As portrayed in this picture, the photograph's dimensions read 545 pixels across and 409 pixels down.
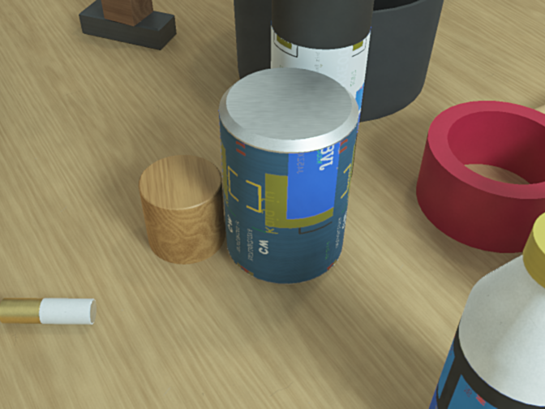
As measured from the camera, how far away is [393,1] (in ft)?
1.900

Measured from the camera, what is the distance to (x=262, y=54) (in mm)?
490

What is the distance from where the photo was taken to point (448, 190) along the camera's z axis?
0.397m

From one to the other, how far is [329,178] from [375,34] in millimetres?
166

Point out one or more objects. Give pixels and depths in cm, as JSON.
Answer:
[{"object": "cylinder", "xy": [183, 208], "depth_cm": 36.5}, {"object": "can", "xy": [286, 172], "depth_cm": 32.0}, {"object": "bottle", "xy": [538, 321], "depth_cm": 21.8}]

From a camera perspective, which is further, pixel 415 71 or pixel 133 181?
pixel 415 71

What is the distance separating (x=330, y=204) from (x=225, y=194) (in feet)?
0.205

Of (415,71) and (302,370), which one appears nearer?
(302,370)

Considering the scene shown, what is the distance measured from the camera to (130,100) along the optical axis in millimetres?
525

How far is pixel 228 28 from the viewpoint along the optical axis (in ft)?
2.007

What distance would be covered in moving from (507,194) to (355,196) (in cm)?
10.6

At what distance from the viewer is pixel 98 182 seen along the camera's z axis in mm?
452

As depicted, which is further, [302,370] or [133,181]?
[133,181]

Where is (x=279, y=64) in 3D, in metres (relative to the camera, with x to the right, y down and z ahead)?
(0.004, -0.084, 0.385)

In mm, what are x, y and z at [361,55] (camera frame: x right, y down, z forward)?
(53, -89, 379)

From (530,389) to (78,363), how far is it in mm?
232

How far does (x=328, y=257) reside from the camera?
38.0cm

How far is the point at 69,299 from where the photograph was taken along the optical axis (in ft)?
1.184
